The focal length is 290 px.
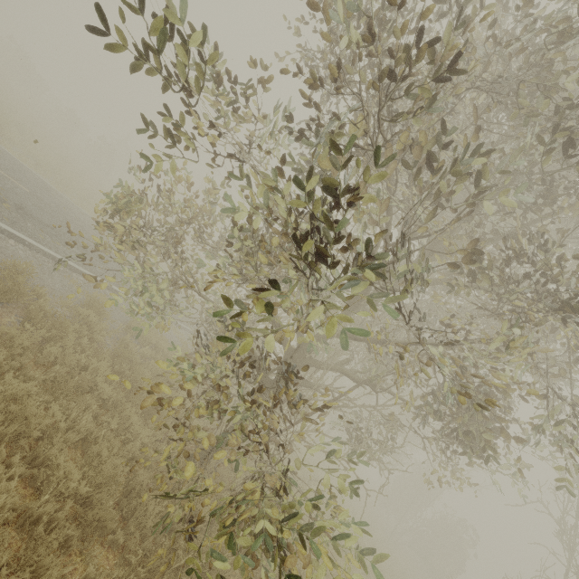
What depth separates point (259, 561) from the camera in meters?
3.54

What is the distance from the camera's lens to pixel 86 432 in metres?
5.16

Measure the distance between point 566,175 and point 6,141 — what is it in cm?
2062

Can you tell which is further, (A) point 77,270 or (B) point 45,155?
(B) point 45,155

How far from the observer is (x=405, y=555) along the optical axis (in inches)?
891

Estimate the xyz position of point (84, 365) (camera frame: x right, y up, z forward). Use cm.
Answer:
(-466, -174, 658)

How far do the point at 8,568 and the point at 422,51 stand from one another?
670 cm

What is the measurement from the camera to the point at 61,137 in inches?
1041

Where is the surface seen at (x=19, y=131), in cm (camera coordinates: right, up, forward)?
(-1491, 872, 1598)

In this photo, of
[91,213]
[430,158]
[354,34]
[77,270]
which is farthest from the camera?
[91,213]

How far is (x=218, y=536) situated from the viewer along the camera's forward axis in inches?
112

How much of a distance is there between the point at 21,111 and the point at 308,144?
26.2 m

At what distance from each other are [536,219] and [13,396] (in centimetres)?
1055

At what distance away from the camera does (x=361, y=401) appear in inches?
969

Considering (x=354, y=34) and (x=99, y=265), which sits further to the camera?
(x=99, y=265)

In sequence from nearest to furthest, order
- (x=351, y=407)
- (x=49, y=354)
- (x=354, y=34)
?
(x=354, y=34)
(x=49, y=354)
(x=351, y=407)

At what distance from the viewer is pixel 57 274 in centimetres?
860

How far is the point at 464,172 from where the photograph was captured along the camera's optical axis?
3.69 m

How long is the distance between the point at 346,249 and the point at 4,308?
7106 millimetres

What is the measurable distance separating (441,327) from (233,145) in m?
9.36

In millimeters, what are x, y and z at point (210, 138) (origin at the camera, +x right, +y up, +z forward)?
(-709, 1350, 2594)

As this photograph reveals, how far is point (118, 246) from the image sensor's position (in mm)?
5648

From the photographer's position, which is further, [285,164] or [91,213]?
[91,213]
